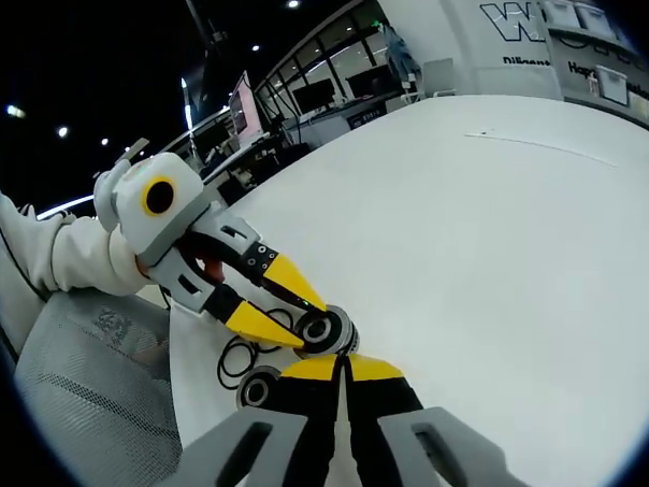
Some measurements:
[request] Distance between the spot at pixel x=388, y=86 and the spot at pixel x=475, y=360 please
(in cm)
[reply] approximately 261.2 cm
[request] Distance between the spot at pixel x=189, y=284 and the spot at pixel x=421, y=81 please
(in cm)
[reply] approximately 251.8 cm
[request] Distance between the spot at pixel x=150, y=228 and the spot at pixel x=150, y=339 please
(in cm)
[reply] approximately 26.3 cm
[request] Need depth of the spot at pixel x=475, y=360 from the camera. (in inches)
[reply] approximately 3.6 in
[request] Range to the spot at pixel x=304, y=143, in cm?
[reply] approximately 247.9 cm
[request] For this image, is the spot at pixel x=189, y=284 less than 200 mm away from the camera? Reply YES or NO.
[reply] YES
